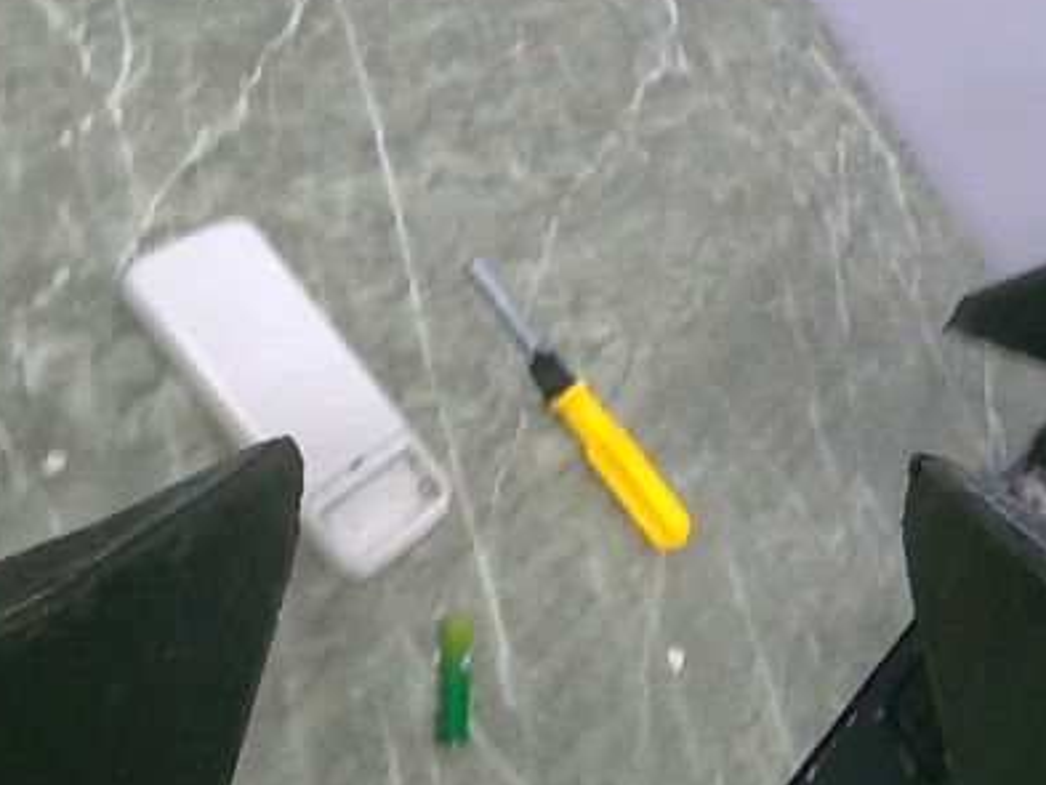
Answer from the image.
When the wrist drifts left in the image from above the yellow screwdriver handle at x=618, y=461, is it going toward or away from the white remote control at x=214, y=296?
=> Toward
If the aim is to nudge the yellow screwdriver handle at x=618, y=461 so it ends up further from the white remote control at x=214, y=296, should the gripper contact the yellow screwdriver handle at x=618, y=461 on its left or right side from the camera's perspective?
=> Left
